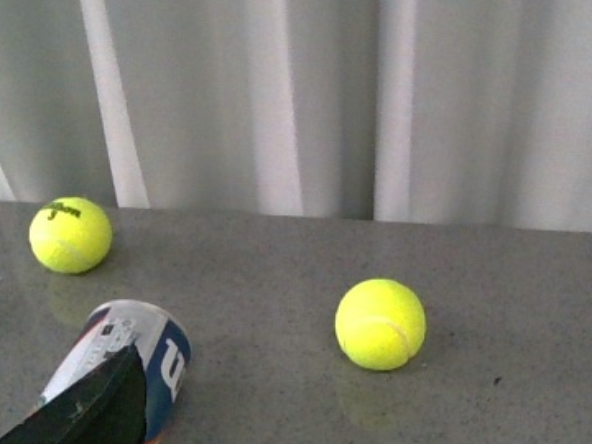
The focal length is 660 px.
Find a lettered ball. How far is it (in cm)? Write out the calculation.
Position in the image: (69, 231)
Opposite edges: (69, 198), (69, 273)
Size in pixels = 273 - 198 = 75 px
Real size ~ 6.8 cm
Depth = focal length * real size / size in pixels = 660 * 6.8 / 75 = 59.8 cm
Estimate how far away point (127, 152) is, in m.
0.678
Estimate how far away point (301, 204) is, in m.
0.697
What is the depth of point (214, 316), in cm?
55.7
